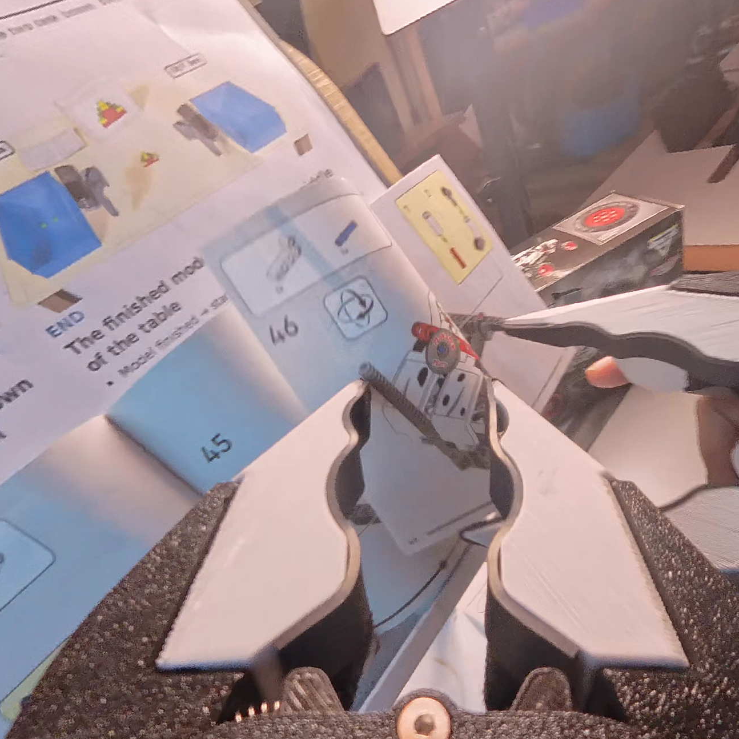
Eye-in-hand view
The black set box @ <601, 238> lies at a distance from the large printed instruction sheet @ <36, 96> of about 359 millimeters.
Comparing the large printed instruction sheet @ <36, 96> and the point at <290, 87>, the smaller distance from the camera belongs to the large printed instruction sheet @ <36, 96>.
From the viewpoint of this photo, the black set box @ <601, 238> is 378 millimeters away.
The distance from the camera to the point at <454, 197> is 241 millimeters.
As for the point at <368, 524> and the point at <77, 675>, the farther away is the point at <368, 524>.
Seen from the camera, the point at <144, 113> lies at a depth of 189 millimeters.
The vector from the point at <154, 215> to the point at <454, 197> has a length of 135 millimeters.
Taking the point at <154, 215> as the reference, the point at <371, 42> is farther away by 246 millimeters.
